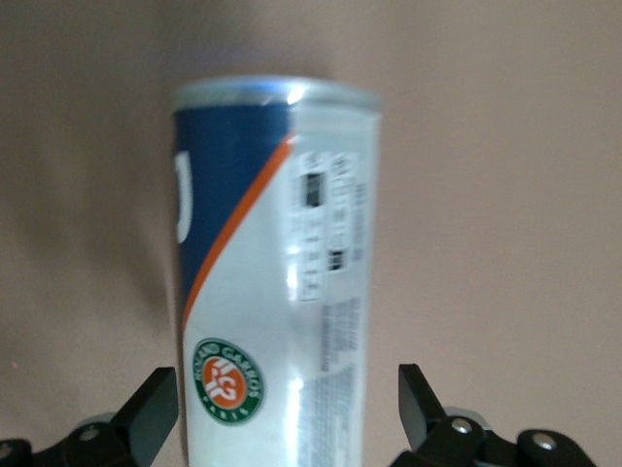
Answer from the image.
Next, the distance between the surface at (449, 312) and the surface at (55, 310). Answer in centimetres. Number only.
20.2
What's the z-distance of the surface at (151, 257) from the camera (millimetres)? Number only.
175
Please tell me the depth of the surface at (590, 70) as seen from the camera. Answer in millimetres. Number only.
203
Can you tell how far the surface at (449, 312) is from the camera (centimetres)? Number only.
21.7
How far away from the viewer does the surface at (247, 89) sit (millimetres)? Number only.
108
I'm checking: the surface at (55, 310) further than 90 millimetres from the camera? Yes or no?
yes
